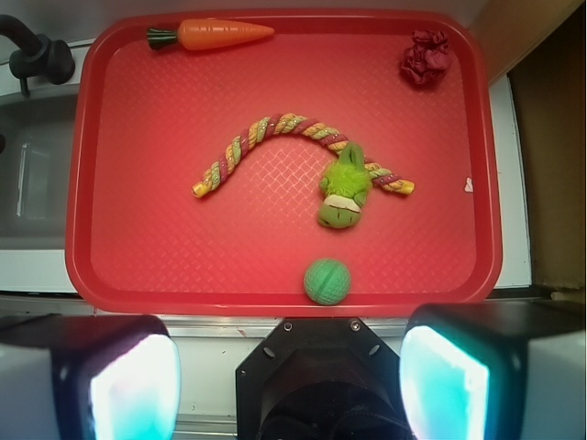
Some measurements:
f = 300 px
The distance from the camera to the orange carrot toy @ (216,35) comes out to 11.5 inches.
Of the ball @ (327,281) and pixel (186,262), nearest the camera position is the ball @ (327,281).
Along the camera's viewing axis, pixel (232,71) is 11.9 inches out.
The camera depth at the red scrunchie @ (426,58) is 10.9 inches.
